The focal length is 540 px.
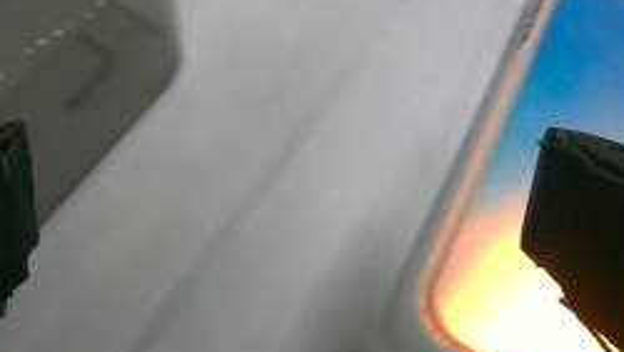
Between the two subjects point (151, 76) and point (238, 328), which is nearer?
point (238, 328)

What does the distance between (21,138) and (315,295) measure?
0.079m

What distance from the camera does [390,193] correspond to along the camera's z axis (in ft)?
0.487

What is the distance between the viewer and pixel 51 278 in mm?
129

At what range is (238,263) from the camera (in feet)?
0.446

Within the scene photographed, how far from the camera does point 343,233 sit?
14.2cm

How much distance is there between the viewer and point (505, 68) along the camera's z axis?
170mm

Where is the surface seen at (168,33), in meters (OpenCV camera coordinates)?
(-0.045, -0.045, 0.164)

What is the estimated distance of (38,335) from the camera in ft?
0.403

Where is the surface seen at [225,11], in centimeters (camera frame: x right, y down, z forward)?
(-2.8, -5.4, 17.1)

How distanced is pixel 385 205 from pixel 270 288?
37mm

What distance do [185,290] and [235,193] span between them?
28 mm

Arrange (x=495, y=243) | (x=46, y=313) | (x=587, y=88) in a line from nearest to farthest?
(x=46, y=313) < (x=495, y=243) < (x=587, y=88)

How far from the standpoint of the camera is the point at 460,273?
0.463 feet

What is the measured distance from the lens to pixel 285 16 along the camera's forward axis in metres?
0.172

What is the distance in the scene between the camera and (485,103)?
16.4cm

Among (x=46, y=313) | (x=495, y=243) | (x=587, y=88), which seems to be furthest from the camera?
(x=587, y=88)

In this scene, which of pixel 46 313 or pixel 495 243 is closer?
pixel 46 313

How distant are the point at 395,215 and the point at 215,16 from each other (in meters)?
0.084

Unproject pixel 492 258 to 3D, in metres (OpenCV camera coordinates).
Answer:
(0.044, 0.020, 0.144)

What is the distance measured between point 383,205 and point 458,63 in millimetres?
54

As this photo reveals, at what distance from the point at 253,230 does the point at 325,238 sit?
0.060 feet

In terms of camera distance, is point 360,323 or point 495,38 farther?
point 495,38
